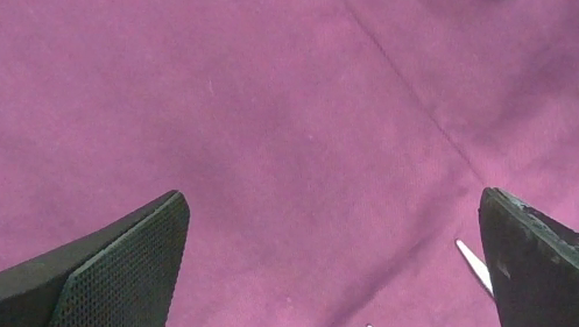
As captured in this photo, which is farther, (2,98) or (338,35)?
(338,35)

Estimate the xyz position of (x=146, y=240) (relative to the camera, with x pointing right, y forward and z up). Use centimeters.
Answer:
(-3.2, 12.0, -1.7)

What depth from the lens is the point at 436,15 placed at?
28.2 centimetres

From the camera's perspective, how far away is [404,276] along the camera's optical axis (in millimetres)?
270

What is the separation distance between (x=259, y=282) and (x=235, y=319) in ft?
0.07

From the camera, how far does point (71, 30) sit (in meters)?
0.25

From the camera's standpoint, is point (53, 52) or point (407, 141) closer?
point (53, 52)

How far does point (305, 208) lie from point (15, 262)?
0.14m

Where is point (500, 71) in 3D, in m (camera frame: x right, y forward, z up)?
(0.125, 0.286, 0.055)

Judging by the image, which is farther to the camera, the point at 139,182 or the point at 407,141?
the point at 407,141

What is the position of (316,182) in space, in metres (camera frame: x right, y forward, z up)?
(0.015, 0.265, -0.009)

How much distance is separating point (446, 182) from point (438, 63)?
0.223 feet

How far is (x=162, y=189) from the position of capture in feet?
0.83

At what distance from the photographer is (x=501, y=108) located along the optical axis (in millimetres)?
285

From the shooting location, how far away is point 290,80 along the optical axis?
26.6 cm

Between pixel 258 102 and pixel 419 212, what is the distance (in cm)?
10.6

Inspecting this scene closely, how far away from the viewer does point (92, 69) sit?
0.825 ft

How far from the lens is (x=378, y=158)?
271mm

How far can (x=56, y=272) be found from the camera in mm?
90

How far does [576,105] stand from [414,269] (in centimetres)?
14.4
